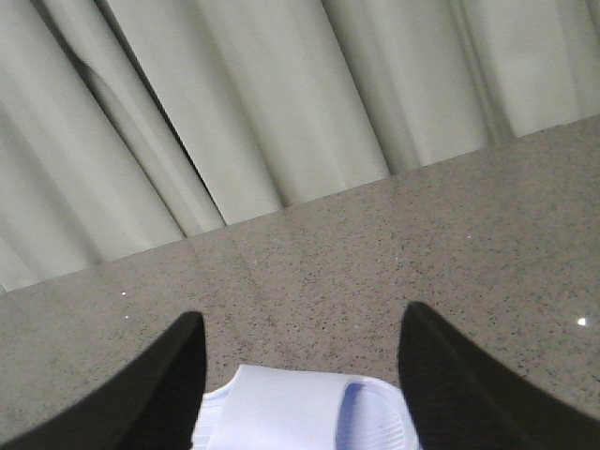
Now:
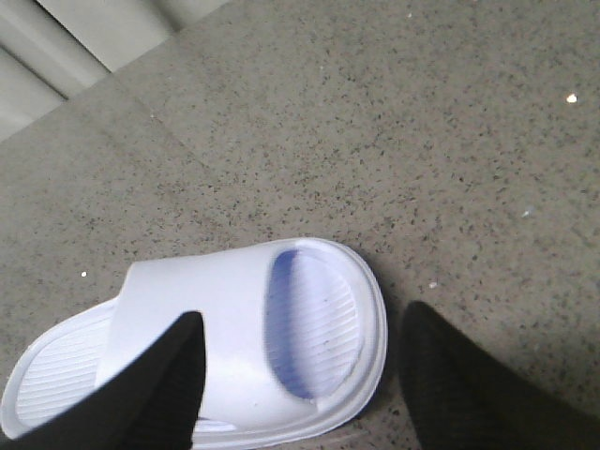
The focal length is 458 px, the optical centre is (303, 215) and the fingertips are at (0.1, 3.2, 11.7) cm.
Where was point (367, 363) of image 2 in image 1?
out of view
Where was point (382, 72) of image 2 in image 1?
[443, 272]
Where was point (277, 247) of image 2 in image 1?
[349, 379]
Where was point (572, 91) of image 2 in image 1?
[583, 317]
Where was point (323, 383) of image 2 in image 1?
out of view
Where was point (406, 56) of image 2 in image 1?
[463, 265]
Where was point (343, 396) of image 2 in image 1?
out of view
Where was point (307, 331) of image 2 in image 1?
[363, 448]
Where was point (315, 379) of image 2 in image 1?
out of view
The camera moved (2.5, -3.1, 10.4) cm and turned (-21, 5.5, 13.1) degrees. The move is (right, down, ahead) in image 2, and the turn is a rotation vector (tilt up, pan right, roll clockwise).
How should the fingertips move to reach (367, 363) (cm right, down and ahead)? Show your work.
Match in image 1: out of view, so can't triangulate
Estimated depth ~ 18.4 cm
Right of the camera = (x - centre x) * depth / focal length = (367 - 303) * 18.4 / 458 = 2.6 cm
Down from the camera = (y - centre y) * depth / focal length = (363 - 215) * 18.4 / 458 = 5.9 cm
Offset = (right, down, depth) - fingertips = (2.6, 5.9, 18.4) - (0.1, 3.2, 11.7) = (2.5, 2.7, 6.7) cm
Is that point where the fingertips would close? no
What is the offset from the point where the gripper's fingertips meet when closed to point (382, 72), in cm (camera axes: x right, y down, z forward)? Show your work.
Match in image 1: (443, 272)
Lens distortion: small
Corrected for the turn = (443, 272) rotated by (21, -5.5, -13.1) degrees = (390, 75)
Shift in x = 390 - 382 = 8 px, too small to triangulate
Estimated depth ~ 31.8 cm
Right of the camera ~ 5.4 cm
Down from the camera ~ -9.8 cm
Offset = (right, down, depth) - fingertips = (5.4, -9.8, 31.8) - (0.1, 3.2, 11.7) = (5.3, -13.0, 20.1) cm
Is that point where the fingertips would close? no
